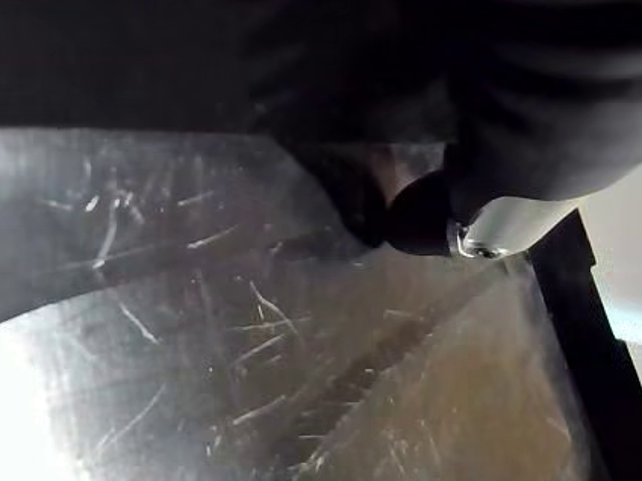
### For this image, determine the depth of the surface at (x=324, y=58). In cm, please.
9.6

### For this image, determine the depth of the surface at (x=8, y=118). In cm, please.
6.4

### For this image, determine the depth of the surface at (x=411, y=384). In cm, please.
11.5

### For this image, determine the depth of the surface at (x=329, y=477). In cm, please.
9.2

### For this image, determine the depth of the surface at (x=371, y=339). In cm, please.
10.8

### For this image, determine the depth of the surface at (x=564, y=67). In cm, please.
6.2

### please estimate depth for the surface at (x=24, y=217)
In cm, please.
6.5

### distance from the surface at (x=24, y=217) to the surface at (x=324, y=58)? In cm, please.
6.4

